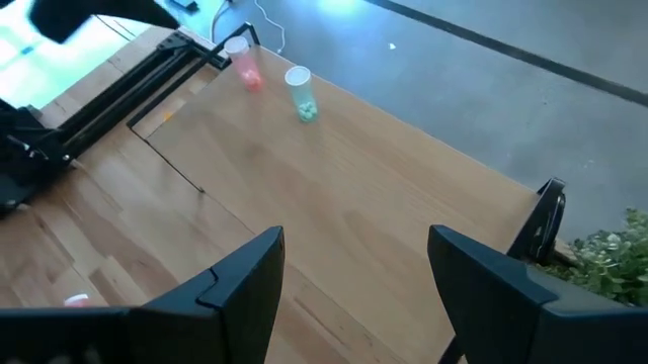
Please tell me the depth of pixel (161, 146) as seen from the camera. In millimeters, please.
~398 mm.
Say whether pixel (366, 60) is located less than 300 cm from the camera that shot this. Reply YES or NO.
YES.
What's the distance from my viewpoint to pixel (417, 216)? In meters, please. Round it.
~0.32 m.
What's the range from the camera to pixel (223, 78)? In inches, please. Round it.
~17 in.
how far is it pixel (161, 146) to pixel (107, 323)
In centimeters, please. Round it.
~41 cm.
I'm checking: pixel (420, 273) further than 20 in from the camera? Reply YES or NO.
NO.
